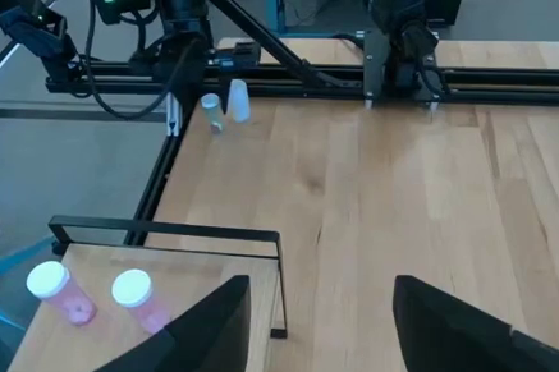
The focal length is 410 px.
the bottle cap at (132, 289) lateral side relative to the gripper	left
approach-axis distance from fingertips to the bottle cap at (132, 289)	15 cm
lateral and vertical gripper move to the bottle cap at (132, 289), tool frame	left 11 cm and down 9 cm
